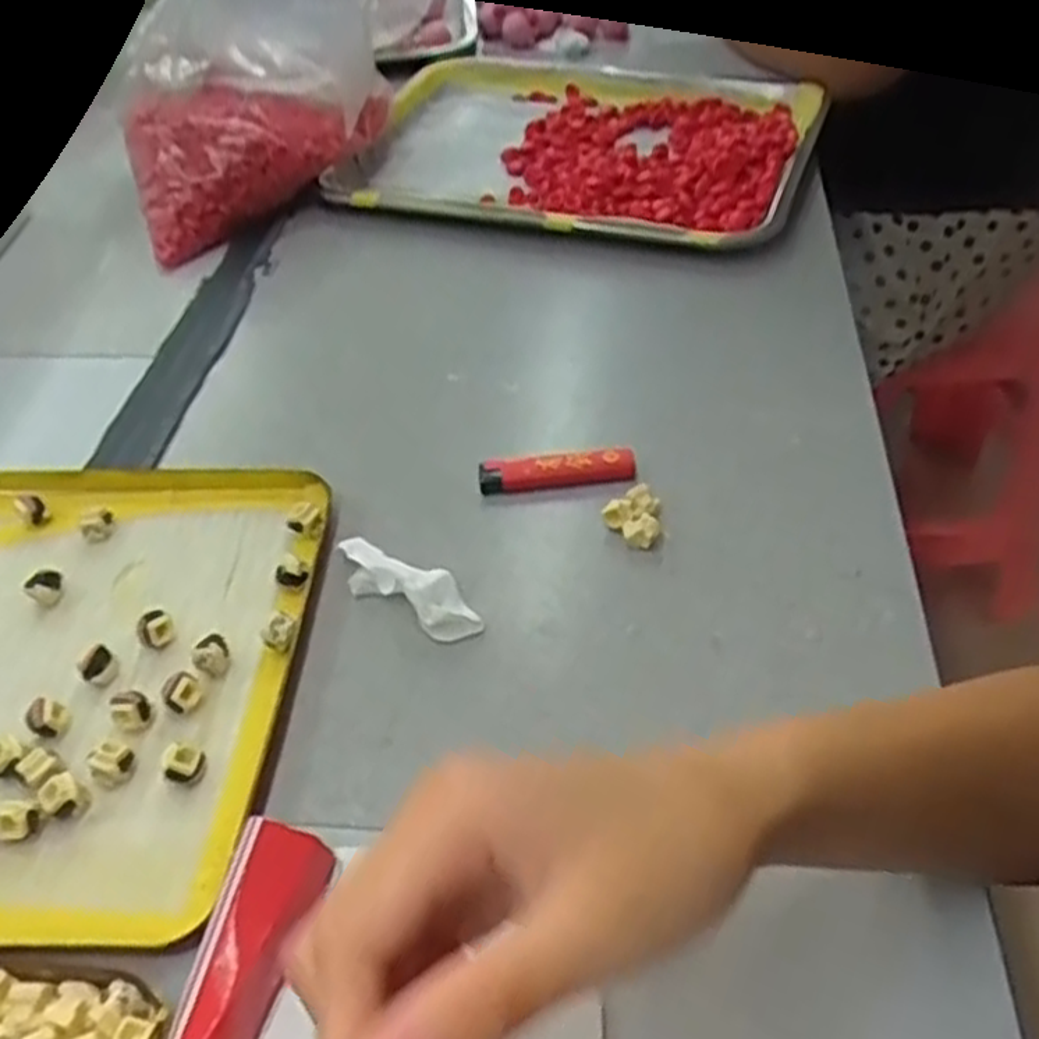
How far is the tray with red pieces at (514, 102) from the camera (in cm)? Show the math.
Edge pixels: (324, 174), (790, 212)
Real span ≈ 35.9 cm
Span in pixels = √((790 - 324)² + (212 - 174)²) = 468 px
Focal length ≈ 960 px
Distance from the camera = focal length · real span / span in pixels = 960 · 35.9 / 468 = 73.6 cm
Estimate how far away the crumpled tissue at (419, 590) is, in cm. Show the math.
Edge pixels: (338, 549), (483, 629)
Real span ≈ 7.6 cm
Span in pixels = √((483 - 338)² + (629 - 549)²) = 166 px
Distance from the camera = focal length · real span / span in pixels = 960 · 7.6 / 166 = 44.0 cm
